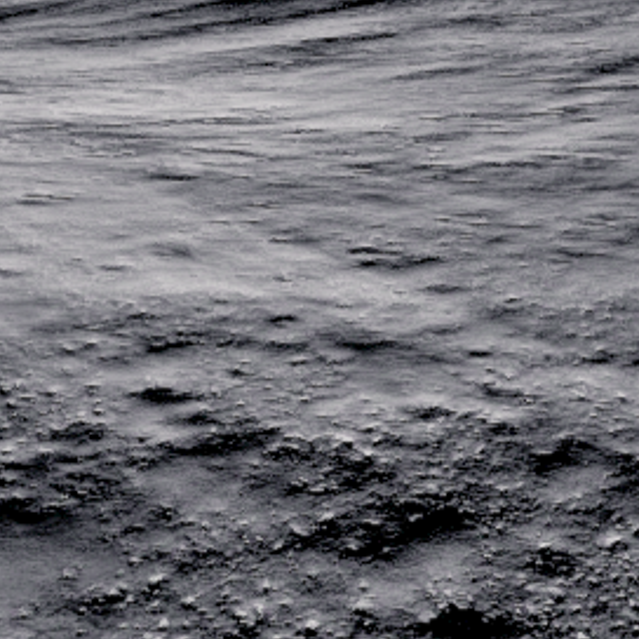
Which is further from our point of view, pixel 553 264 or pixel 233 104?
pixel 233 104

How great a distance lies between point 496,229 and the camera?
1246 cm

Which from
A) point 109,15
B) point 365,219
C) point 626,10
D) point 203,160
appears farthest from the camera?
point 109,15

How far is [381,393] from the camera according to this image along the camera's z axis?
8.06 meters

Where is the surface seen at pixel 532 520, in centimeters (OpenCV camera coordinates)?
(180, 169, 618)

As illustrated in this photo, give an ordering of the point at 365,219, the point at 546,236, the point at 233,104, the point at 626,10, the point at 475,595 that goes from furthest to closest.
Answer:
the point at 626,10 → the point at 233,104 → the point at 365,219 → the point at 546,236 → the point at 475,595

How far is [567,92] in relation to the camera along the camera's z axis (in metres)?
23.7

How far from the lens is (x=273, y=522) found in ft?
21.1

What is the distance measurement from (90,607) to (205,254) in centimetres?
679

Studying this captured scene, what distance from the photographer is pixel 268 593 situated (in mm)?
5801

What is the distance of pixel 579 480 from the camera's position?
655cm

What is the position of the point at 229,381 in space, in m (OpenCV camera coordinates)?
(-0.88, 0.64, 8.47)

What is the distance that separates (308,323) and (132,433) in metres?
2.73

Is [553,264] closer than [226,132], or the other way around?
[553,264]

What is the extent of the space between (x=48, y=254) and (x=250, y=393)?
5.14 meters

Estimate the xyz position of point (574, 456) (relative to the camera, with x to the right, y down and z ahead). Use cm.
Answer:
(242, 130, 683)

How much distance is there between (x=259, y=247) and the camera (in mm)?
12265

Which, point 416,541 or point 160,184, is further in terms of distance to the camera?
point 160,184

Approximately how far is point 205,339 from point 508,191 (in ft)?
25.1

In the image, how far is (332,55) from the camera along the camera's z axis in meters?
40.4

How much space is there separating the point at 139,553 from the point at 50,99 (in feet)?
91.3

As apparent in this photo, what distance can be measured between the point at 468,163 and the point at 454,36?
28.7 m

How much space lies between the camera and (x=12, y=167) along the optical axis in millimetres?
17578
